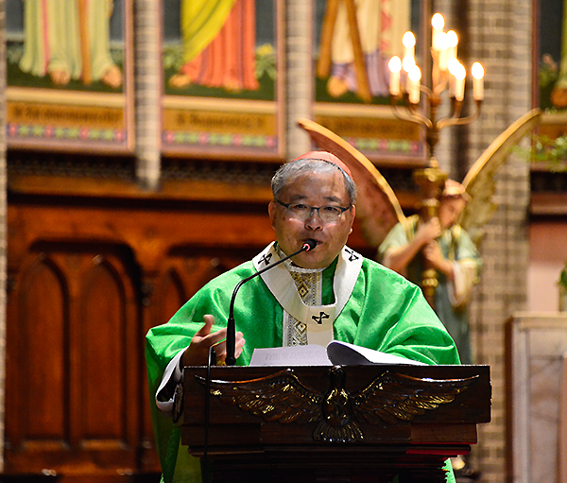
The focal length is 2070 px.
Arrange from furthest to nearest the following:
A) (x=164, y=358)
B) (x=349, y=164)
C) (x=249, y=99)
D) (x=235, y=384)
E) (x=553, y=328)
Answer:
(x=249, y=99), (x=349, y=164), (x=553, y=328), (x=164, y=358), (x=235, y=384)

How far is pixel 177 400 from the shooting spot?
464 centimetres

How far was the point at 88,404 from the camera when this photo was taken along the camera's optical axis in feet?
55.0

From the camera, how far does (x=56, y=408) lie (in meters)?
16.5

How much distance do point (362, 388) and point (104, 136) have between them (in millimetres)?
12462

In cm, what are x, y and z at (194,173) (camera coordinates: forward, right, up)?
(1719, -74, 56)

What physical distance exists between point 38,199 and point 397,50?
3.47 meters

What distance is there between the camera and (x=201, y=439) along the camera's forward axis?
4340mm

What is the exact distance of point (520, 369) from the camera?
12.0m

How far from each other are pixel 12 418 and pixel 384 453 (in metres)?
12.1

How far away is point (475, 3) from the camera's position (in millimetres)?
17781

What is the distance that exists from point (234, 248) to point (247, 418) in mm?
13254

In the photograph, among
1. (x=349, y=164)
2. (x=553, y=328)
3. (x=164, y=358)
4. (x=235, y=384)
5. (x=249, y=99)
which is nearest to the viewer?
(x=235, y=384)

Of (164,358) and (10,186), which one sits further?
(10,186)

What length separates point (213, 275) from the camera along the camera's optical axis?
1742cm

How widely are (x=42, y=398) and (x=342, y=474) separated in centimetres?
1210

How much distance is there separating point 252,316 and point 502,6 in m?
12.6

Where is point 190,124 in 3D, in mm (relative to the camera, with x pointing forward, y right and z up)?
(17078, -767, 965)

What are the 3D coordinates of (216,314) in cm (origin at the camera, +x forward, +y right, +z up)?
(548, -18, -19)

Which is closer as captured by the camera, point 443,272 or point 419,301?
point 419,301

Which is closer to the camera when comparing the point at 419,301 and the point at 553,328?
the point at 419,301

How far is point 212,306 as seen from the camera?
5500 millimetres

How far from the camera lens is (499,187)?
17.8 metres
